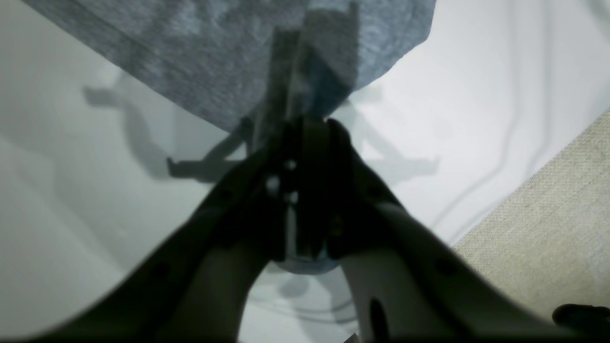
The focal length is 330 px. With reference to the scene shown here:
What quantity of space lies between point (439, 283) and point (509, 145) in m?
0.232

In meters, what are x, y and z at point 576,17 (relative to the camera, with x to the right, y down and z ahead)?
(0.173, -0.098, 0.206)

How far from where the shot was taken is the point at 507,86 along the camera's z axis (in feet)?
0.747

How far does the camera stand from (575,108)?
0.761 feet

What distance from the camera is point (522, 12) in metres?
0.206

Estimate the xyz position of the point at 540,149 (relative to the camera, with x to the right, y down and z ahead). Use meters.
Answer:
(0.178, -0.016, 0.247)

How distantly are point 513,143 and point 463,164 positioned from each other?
0.039m

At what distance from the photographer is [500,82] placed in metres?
0.227

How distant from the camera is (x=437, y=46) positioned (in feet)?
0.713

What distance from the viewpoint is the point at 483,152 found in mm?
250

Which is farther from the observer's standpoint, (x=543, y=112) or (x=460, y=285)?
(x=543, y=112)

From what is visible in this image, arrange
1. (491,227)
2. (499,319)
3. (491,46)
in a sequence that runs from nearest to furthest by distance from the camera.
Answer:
1. (499,319)
2. (491,46)
3. (491,227)

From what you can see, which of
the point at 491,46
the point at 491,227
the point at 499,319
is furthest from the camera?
the point at 491,227

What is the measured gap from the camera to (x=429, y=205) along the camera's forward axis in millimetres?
271

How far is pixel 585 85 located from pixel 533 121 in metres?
0.038

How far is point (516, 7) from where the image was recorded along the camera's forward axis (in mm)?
205

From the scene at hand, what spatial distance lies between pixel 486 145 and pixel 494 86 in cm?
4.5

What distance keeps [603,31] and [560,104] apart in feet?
0.163

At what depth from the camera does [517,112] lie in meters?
0.236

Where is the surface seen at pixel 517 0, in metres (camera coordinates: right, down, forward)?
(0.133, -0.107, 0.203)

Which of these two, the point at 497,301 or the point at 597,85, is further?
the point at 597,85

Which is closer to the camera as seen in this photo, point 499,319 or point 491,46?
point 499,319

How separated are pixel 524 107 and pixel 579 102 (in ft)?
0.122
